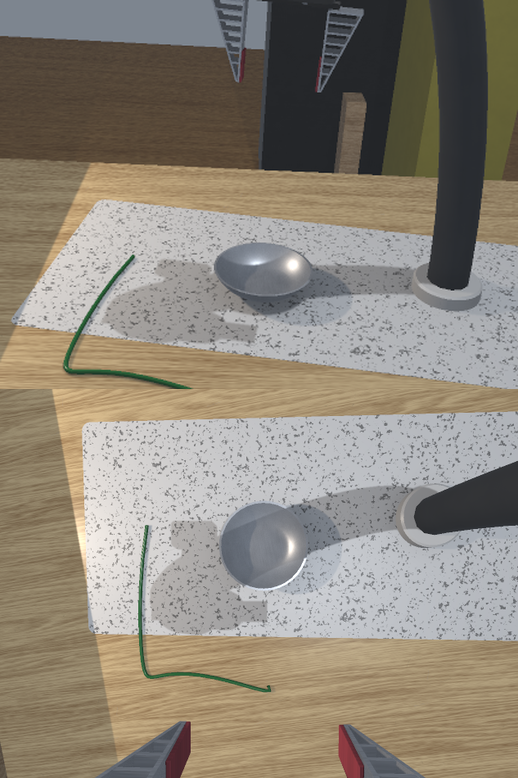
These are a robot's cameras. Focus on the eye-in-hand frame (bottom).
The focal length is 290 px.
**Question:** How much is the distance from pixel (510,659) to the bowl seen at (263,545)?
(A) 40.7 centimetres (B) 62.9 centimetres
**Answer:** A

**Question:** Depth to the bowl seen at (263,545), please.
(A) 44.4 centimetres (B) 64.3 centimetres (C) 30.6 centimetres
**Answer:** A

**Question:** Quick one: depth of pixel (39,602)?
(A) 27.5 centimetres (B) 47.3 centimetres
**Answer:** B

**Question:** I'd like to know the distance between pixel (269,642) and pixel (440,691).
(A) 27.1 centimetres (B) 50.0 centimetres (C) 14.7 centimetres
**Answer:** A

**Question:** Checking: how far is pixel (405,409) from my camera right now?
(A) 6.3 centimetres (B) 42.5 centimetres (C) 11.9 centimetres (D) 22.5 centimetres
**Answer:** B

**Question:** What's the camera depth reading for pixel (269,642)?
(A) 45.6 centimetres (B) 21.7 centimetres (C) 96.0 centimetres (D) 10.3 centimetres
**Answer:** A

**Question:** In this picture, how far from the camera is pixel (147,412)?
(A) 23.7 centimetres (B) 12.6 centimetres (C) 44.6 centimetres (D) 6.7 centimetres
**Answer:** C

